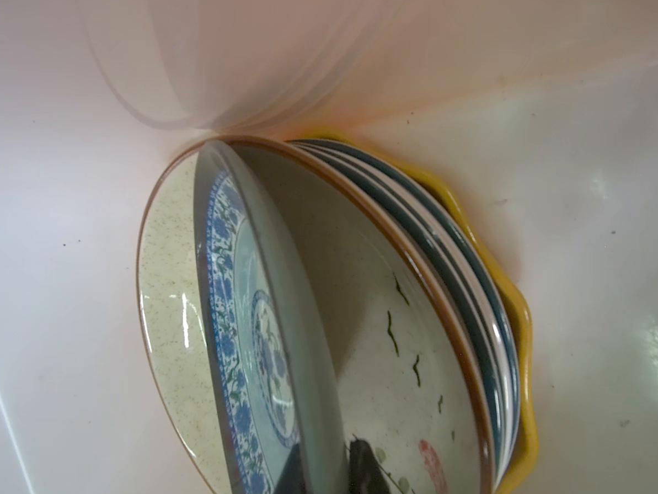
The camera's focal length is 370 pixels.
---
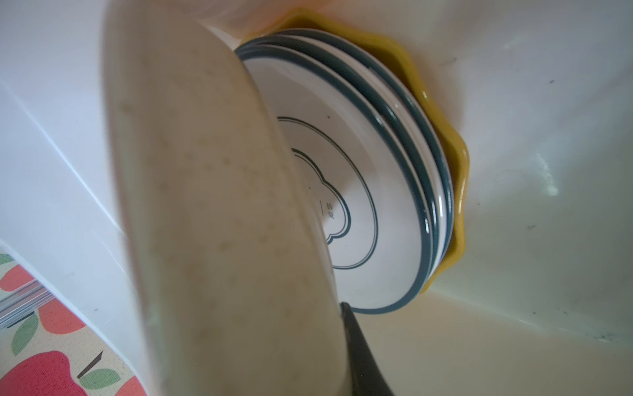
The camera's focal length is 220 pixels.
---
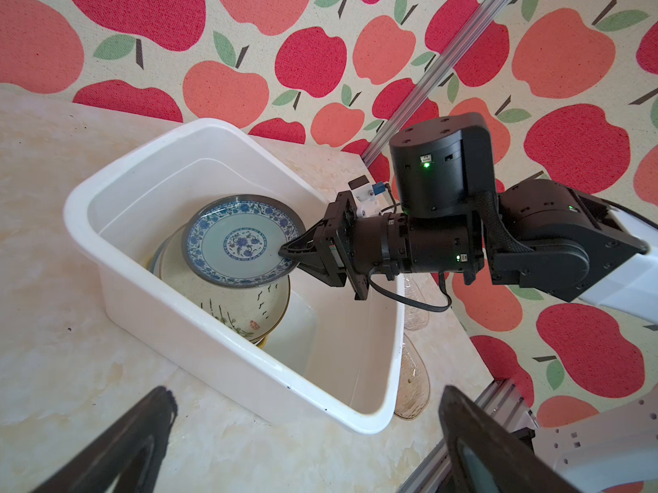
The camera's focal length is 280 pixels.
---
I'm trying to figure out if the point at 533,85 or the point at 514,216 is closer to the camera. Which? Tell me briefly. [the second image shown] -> The point at 533,85 is closer to the camera.
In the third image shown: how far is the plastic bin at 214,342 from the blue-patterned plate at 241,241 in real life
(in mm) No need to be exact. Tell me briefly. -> roughly 159 mm
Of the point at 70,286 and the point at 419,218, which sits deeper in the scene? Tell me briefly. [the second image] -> Looks like the point at 70,286.
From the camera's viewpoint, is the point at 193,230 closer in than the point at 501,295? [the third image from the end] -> No.
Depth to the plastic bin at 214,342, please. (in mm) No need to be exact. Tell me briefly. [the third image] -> It's roughly 211 mm from the lens.
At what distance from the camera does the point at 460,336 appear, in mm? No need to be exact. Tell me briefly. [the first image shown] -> The depth is 100 mm.
